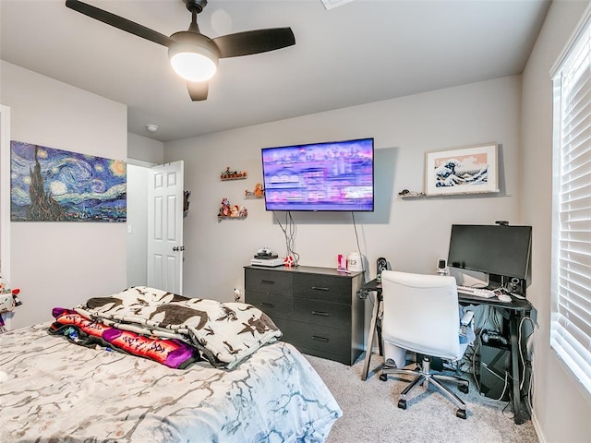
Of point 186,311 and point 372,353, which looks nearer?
point 186,311

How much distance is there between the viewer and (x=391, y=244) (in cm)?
301

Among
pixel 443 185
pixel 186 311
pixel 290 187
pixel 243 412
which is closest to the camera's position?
pixel 243 412

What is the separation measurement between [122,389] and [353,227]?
248 cm

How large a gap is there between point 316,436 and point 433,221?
2069 mm

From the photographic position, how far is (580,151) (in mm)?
1396

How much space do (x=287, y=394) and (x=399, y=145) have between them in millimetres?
2460

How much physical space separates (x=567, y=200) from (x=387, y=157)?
166 centimetres

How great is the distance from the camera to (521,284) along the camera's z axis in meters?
2.23

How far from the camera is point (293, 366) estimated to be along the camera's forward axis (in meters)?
1.49

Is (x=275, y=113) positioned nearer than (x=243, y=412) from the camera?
No

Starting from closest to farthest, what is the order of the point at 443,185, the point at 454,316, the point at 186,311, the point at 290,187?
the point at 186,311
the point at 454,316
the point at 443,185
the point at 290,187

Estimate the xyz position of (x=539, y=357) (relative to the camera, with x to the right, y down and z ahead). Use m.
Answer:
(1.50, 0.84, 1.84)

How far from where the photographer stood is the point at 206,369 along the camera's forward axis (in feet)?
4.22

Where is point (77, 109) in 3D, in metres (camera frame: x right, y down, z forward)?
(-2.03, -1.04, 2.78)

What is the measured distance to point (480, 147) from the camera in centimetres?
258

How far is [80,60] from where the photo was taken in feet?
7.54

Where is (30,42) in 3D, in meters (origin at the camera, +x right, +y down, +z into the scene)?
(-1.86, -1.25, 2.10)

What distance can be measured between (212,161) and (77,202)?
5.69 ft

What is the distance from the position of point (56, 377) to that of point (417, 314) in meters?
2.02

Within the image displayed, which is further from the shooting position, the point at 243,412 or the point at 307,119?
the point at 307,119

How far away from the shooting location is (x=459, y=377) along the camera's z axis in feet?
8.01

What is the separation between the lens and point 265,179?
132 inches
